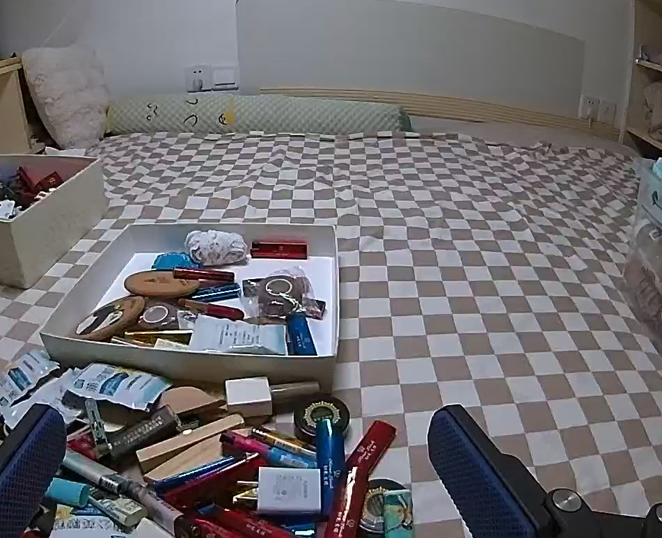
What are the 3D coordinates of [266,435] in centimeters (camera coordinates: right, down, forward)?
(-5.0, 13.8, 33.5)

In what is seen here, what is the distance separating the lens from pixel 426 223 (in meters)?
0.727

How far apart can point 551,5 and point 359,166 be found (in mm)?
955

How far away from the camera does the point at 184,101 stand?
116.6 cm

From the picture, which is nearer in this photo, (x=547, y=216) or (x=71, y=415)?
(x=71, y=415)

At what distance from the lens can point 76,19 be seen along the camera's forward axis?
3.508ft

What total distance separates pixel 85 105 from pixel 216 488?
113.1cm

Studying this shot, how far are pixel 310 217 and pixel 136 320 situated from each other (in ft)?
1.204

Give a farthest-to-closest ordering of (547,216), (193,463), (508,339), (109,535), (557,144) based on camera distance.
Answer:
(557,144) → (547,216) → (508,339) → (193,463) → (109,535)

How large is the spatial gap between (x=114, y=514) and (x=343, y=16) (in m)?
1.318

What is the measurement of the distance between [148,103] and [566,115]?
140.2 centimetres

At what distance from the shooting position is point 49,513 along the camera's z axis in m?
0.239

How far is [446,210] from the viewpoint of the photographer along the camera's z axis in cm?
77.3

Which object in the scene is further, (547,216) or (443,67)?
(443,67)

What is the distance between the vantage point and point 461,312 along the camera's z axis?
522 mm

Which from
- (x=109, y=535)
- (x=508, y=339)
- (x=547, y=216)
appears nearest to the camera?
(x=109, y=535)

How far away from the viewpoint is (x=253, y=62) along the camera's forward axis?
1209 millimetres

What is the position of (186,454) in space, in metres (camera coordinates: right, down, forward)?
(-0.113, 0.153, 0.313)

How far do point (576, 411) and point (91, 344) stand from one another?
0.499 m

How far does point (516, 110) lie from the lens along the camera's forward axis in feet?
4.235

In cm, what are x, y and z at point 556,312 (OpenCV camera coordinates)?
(30.9, 5.5, 52.4)

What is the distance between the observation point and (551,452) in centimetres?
33.5

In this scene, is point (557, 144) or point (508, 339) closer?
point (508, 339)
